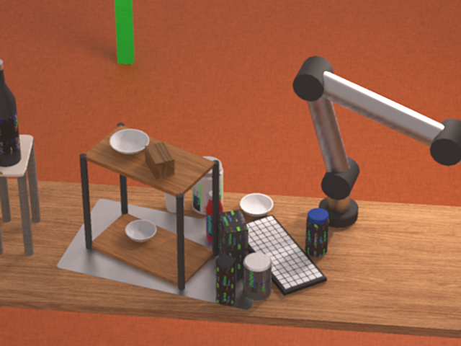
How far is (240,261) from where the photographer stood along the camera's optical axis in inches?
159.58

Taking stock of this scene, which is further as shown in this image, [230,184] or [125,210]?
[230,184]

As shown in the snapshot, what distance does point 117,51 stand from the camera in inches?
250.88

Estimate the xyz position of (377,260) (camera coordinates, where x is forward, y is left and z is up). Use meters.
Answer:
(4.140, -0.398, -0.236)

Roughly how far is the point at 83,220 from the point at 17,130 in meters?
0.321

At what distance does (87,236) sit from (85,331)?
104.7 cm

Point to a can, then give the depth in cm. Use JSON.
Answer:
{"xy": [257, 277], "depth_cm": 395.1}

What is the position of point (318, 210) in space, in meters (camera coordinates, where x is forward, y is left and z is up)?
(4.103, -0.234, -0.101)

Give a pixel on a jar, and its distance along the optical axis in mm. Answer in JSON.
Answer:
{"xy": [317, 232], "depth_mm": 4092}

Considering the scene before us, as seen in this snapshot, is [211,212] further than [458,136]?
Yes

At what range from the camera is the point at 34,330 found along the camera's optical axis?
512.4cm

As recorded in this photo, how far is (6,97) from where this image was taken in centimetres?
388.5

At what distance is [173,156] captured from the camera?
3987 millimetres

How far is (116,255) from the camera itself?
4.132 m

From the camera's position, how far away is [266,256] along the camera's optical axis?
397.9 cm

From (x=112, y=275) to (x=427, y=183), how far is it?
2.006 metres

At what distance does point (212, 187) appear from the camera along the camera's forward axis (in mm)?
4011

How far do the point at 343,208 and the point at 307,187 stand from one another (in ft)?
4.977
